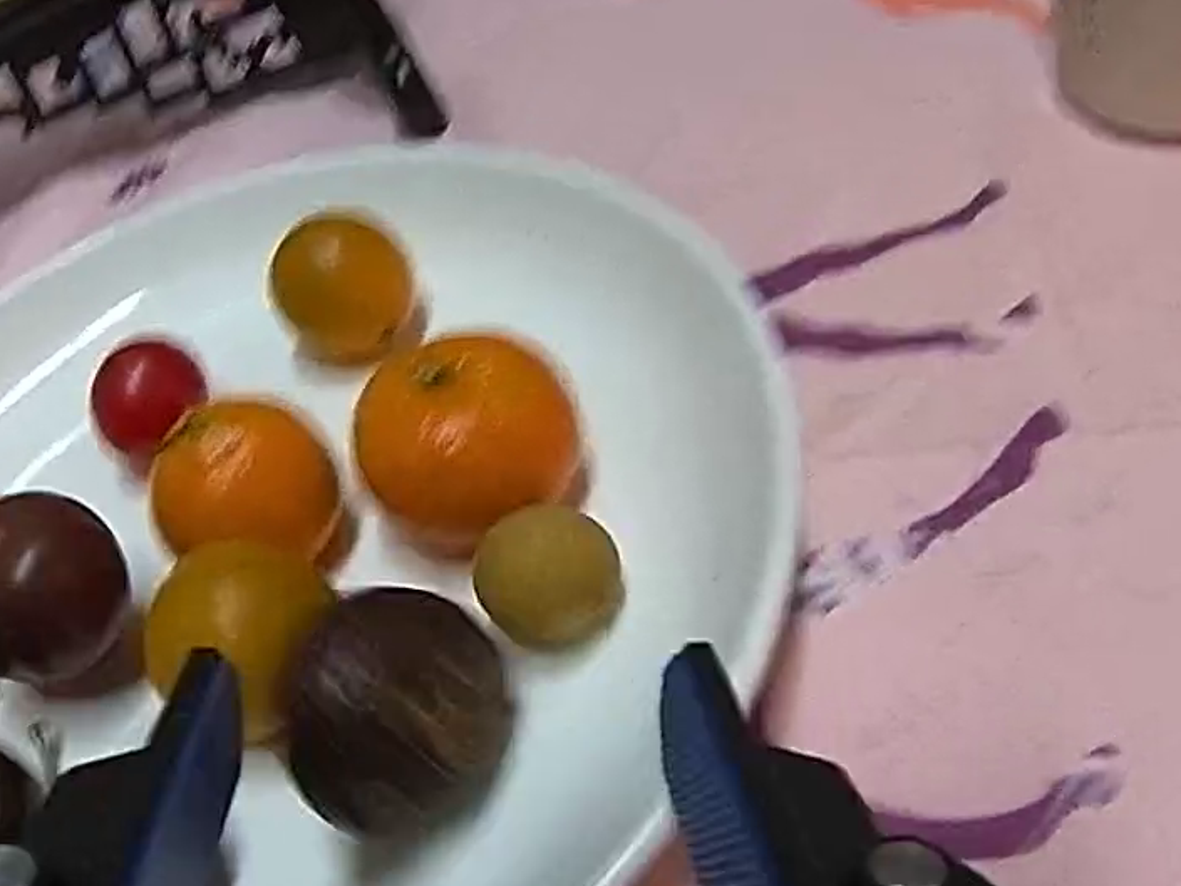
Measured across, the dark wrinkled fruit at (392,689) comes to 4 cm.
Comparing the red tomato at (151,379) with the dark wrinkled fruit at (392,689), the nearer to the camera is the dark wrinkled fruit.
